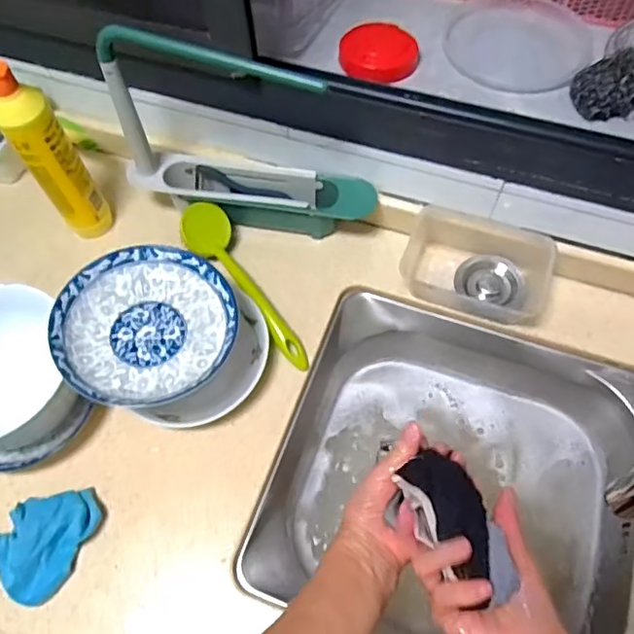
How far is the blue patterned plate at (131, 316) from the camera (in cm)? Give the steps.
Edge pixels: (48, 325), (238, 325)
True size parallel to the image plane ~ 19.6 cm
Size in the image = 238 - 48 = 190 px
Focal length ~ 560 px
Depth = focal length * true size / size in the image = 560 * 19.6 / 190 = 57.8 cm
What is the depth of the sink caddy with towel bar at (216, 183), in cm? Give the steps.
Edge pixels: (98, 34), (375, 209)
True size parallel to the image plane ~ 38.2 cm
Size in the image = sqrt((375 - 98)**2 + (209 - 34)**2) = 328 px
Depth = focal length * true size / size in the image = 560 * 38.2 / 328 = 65.2 cm
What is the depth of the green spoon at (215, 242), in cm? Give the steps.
Edge pixels: (180, 216), (308, 359)
True size parallel to the image plane ~ 23.2 cm
Size in the image = sqrt((308 - 180)**2 + (359 - 216)**2) = 192 px
Depth = focal length * true size / size in the image = 560 * 23.2 / 192 = 67.7 cm
